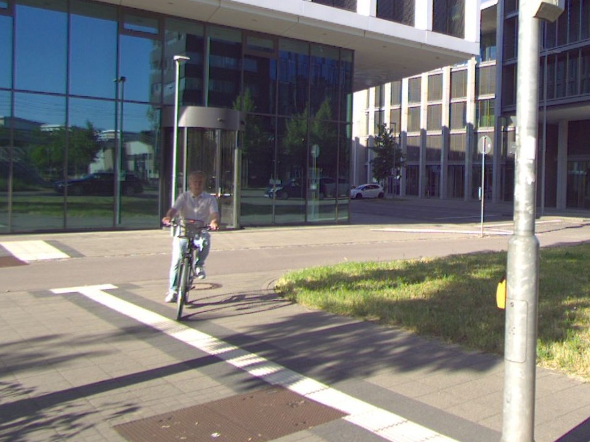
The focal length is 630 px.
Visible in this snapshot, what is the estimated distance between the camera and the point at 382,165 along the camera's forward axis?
195 feet

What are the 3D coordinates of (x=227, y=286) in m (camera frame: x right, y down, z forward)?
(-1.01, 0.97, 9.98)

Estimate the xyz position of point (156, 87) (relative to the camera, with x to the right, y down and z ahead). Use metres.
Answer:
(-4.09, -3.86, 19.36)

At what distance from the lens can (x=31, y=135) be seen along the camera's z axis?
1784 centimetres

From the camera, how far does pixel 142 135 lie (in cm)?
1932

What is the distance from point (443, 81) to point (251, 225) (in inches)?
1820

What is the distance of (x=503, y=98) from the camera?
45818mm

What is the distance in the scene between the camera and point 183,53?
1672 cm

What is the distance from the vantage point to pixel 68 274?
37.8ft

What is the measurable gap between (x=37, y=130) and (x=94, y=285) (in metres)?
9.02

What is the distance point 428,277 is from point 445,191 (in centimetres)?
5443

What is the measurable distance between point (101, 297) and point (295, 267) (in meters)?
3.53

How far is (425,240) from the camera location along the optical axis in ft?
57.7

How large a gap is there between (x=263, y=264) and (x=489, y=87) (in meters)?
57.6

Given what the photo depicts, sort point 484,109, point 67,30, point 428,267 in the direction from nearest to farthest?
point 428,267, point 67,30, point 484,109

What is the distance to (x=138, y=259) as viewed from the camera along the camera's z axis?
13.1 m

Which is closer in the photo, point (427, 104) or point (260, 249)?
point (260, 249)

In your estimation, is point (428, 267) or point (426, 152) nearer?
point (428, 267)

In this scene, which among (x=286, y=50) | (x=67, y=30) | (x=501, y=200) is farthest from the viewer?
(x=501, y=200)

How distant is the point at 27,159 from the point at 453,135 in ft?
189

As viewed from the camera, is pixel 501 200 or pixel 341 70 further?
pixel 501 200

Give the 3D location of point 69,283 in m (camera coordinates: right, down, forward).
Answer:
(-3.53, 0.94, 10.65)

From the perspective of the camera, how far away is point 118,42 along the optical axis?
61.2 feet
